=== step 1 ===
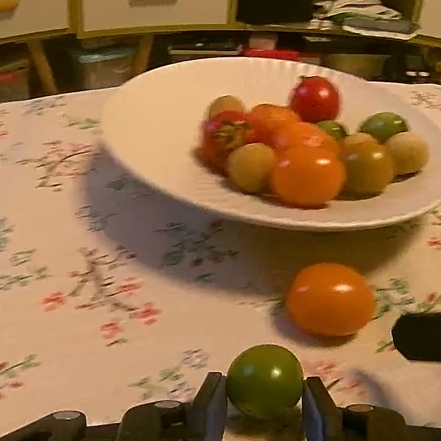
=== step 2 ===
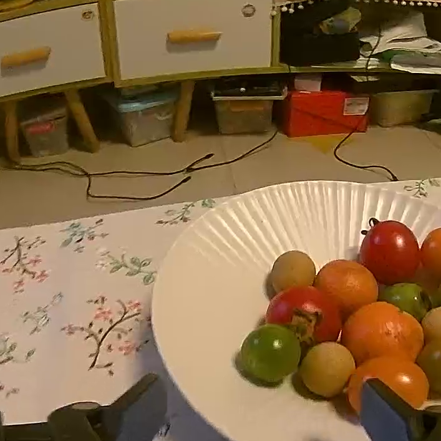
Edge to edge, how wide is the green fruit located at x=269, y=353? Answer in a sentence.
The green fruit located at x=269, y=353 has a width of 2.8 centimeters.

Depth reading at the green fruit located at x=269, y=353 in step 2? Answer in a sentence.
The distance between the camera and the green fruit located at x=269, y=353 in step 2 comes out to 20.9 centimeters.

